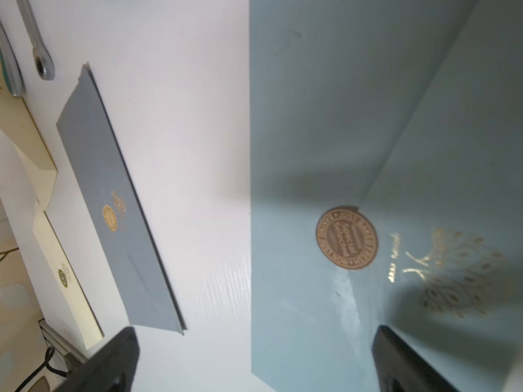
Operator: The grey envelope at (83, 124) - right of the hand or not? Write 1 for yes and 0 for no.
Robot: 0
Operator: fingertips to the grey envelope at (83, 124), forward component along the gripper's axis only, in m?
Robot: 0.175 meters
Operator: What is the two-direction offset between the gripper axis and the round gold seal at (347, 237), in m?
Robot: Right by 0.041 meters, up by 0.025 meters
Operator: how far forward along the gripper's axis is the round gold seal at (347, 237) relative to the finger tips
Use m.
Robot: 0.031 meters
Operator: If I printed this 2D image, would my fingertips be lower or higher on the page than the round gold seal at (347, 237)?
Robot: Lower
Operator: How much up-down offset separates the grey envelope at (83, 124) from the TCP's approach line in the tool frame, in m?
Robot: Up by 0.044 meters
